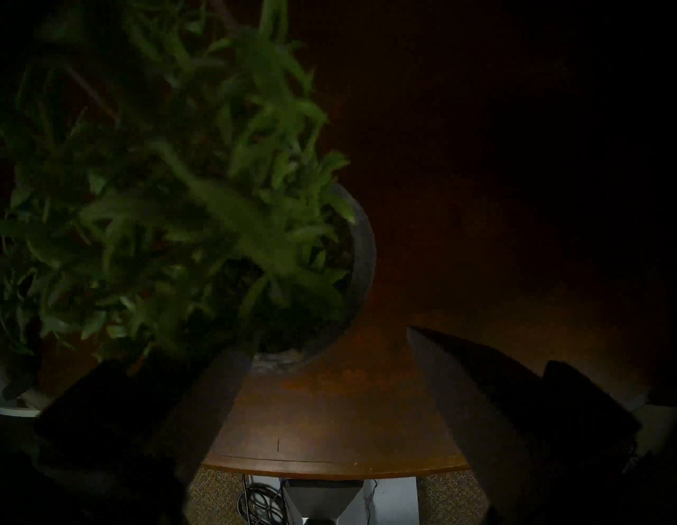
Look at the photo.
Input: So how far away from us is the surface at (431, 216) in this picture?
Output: about 17.0 cm
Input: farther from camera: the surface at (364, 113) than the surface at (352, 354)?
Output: yes
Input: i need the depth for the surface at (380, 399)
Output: about 14.7 cm
